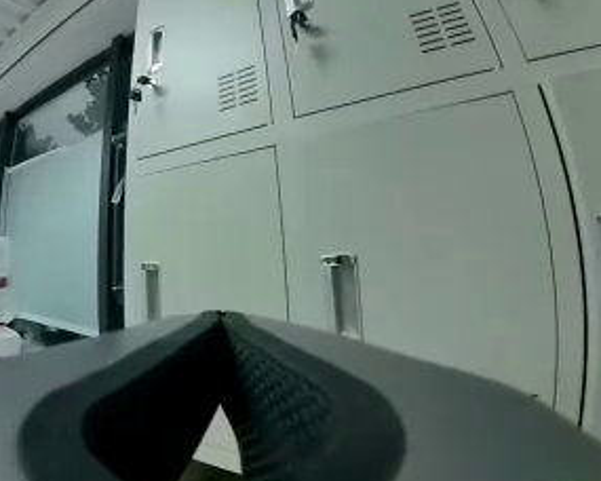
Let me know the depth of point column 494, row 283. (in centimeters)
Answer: ~32.9 centimeters
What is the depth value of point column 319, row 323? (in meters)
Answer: ~0.387 meters
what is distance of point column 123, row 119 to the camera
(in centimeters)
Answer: ~148.9 centimeters
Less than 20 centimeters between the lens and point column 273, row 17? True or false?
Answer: false
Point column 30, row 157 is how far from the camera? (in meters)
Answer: ~1.944 meters
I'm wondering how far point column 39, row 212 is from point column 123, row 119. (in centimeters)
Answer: ~109.5 centimeters
